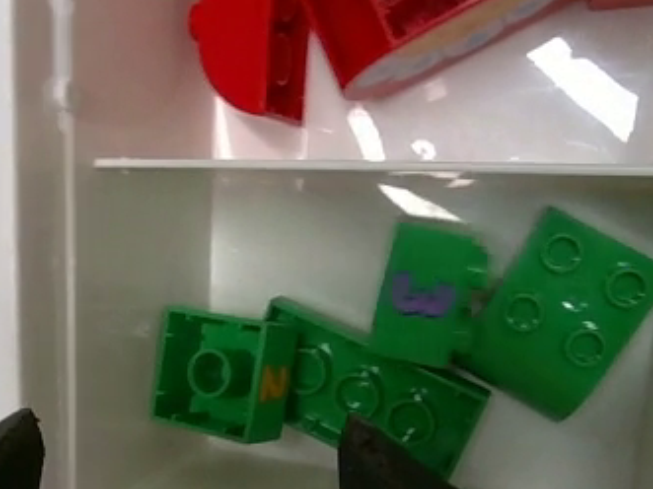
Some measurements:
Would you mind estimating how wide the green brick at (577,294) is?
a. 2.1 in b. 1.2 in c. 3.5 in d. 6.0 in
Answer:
b
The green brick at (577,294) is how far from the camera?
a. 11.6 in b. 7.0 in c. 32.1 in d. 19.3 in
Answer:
b
